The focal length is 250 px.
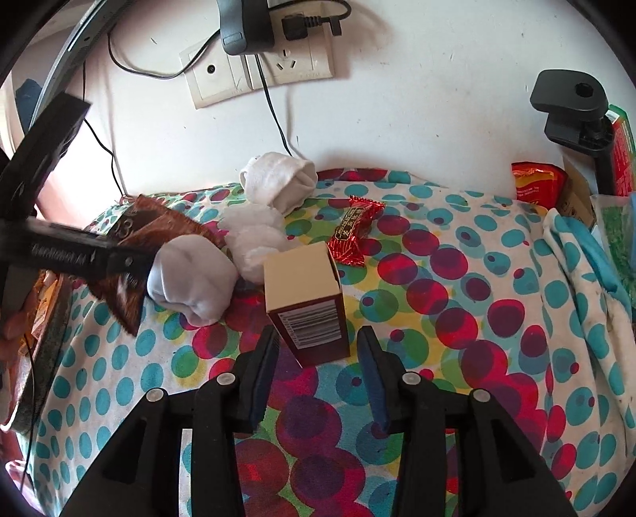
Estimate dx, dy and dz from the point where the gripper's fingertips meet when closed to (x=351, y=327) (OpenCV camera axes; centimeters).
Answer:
(1.9, -0.2, 1.3)

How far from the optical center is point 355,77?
0.570 feet

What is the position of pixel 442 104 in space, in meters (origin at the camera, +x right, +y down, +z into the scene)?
(0.117, -0.155, 0.168)

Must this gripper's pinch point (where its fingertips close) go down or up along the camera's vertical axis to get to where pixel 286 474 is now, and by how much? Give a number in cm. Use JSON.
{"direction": "down", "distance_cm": 6.5}

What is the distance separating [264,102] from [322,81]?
6.8 centimetres

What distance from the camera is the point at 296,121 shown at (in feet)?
0.735

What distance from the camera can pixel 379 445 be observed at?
94 millimetres

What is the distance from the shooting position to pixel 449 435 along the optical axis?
0.291ft

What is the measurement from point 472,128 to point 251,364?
0.263 m

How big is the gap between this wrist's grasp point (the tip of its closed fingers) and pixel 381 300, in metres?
0.048

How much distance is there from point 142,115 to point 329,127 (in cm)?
28.3

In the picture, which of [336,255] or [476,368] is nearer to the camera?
[476,368]

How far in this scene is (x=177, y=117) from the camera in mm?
238

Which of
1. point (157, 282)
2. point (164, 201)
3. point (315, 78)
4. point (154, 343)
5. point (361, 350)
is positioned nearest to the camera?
point (361, 350)

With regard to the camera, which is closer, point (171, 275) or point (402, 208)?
point (171, 275)

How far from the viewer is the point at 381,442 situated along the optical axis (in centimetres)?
9.5

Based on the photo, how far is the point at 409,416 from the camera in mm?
62

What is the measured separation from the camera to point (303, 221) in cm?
21.8

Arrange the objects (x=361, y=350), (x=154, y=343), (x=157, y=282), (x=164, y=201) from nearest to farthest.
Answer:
(x=361, y=350)
(x=157, y=282)
(x=154, y=343)
(x=164, y=201)

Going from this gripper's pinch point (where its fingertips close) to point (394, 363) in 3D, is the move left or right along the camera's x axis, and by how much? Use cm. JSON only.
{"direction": "right", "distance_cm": 2.8}

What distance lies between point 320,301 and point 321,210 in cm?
15.4

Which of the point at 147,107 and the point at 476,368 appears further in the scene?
the point at 147,107

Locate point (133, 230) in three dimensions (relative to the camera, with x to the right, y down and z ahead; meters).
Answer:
(-0.151, -0.033, 0.158)

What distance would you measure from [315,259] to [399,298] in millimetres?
81

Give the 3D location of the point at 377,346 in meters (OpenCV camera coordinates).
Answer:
(0.025, 0.031, 0.095)

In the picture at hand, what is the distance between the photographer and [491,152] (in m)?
0.183

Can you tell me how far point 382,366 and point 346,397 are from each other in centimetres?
4.5
